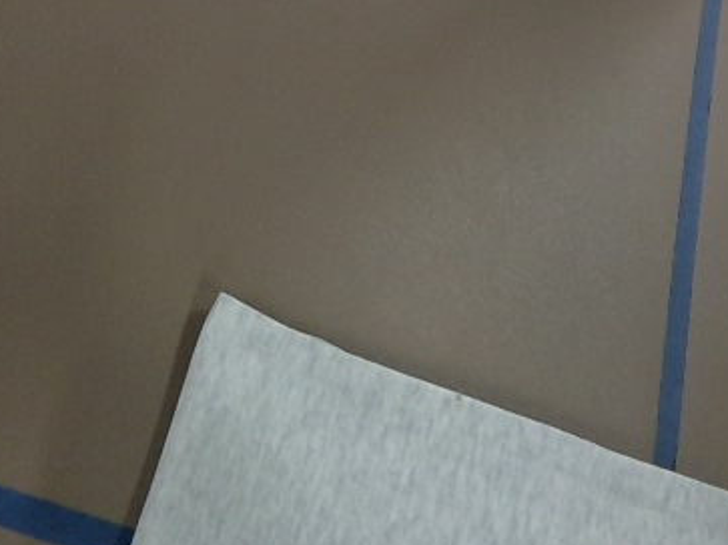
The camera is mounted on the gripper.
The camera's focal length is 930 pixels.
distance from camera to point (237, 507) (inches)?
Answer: 10.9 in
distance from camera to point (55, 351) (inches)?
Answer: 10.7 in
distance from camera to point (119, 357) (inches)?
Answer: 10.9 in
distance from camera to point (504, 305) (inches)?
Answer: 13.1 in
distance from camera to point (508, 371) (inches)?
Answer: 12.8 in
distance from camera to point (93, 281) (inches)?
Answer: 11.1 in
